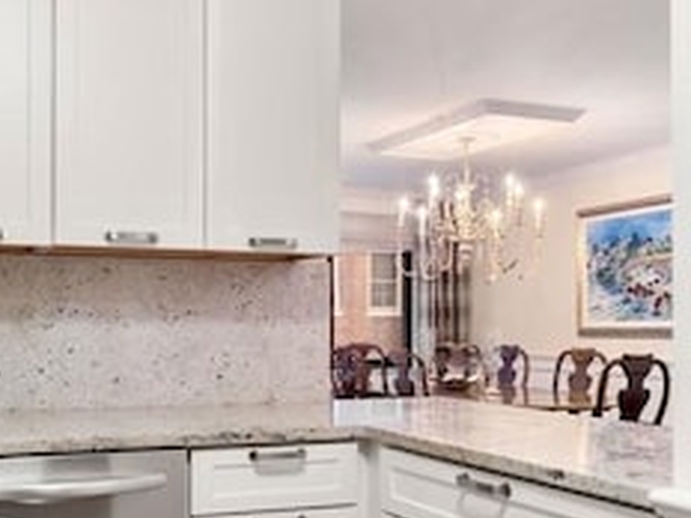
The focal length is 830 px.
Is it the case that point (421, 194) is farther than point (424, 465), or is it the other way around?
point (421, 194)

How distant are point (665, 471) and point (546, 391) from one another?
6.27m

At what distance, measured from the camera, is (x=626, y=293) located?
7.15 m

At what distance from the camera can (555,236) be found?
26.0ft

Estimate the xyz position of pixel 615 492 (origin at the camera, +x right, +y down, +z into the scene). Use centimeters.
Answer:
(43, 39, 145)

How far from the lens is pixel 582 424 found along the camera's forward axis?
2.23 m

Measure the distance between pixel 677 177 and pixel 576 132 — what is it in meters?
5.01

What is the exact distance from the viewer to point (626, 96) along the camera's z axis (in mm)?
5315

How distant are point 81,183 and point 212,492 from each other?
880 mm

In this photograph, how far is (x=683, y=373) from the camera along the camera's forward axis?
135 centimetres

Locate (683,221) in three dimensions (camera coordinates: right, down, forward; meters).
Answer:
(0.49, -0.05, 1.36)

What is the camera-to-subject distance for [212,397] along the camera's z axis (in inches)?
101

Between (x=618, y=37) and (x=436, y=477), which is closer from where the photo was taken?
(x=436, y=477)

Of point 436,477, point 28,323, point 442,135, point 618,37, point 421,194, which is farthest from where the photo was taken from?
point 421,194

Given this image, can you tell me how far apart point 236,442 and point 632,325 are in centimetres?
564

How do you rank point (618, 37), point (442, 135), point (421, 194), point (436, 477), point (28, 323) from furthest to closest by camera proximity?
point (421, 194)
point (442, 135)
point (618, 37)
point (28, 323)
point (436, 477)

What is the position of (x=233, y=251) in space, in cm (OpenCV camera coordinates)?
(-33, -2, 238)

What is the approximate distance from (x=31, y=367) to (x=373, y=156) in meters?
4.71

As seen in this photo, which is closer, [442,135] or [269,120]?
[269,120]

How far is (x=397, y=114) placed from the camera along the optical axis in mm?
5499

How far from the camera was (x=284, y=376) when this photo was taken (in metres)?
2.69

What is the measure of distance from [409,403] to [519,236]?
5.60 m

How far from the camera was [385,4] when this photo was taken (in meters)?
3.62
